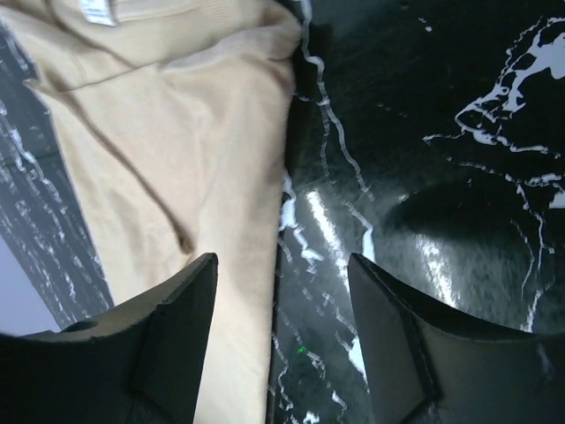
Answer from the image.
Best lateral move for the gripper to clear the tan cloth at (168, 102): right.
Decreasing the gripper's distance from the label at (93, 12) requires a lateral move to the left.
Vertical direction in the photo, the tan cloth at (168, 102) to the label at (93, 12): up.
